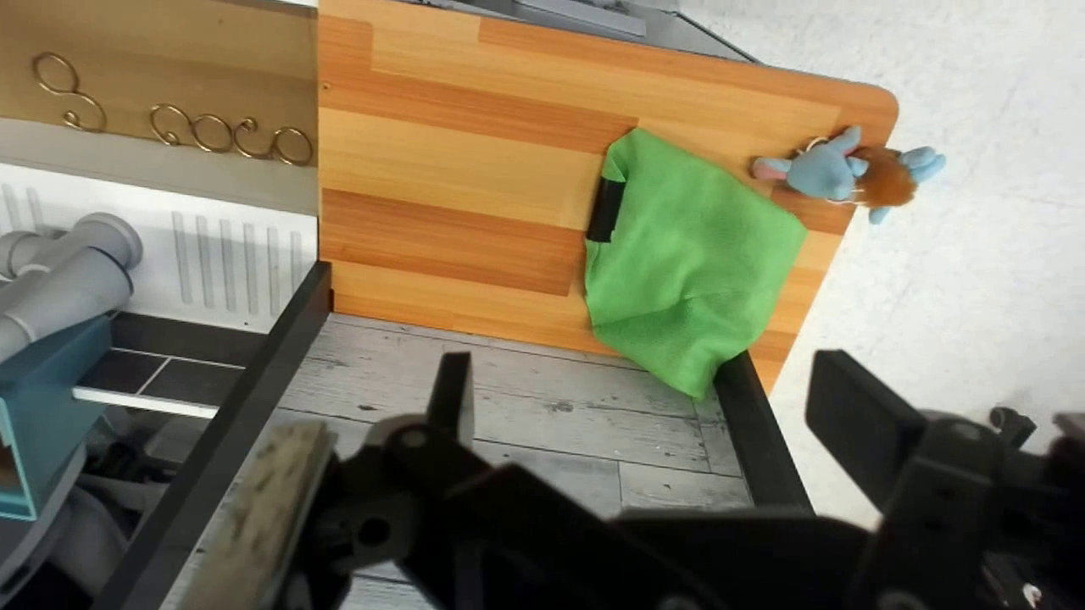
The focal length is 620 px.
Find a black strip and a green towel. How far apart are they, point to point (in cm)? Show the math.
Black strip: pixel (605, 210), depth ≈ 50.0 cm
Green towel: pixel (690, 255), depth ≈ 53.2 cm
Offset across the image ≈ 8.3 cm
Depth offset = 53.2 − 50.0 = 3.2 cm
Total distance = √(offset across the image² + depth offset²) = √(8.3² + 3.2²) = 8.9 cm
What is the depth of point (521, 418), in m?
0.494
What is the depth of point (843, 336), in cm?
134.2
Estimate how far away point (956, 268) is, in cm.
124.0
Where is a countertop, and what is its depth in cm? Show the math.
Location: (458, 170)
Edges: (557, 344), (611, 41)
Span in the image = √((611 − 557)² + (344 − 41)²) = 308 px
Real span ≈ 26.3 cm
Distance from the camera = focal length × real span / span in the image = 620 × 26.3 / 308 = 52.9 cm
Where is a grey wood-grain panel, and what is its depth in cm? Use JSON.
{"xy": [542, 407], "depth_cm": 51.1}
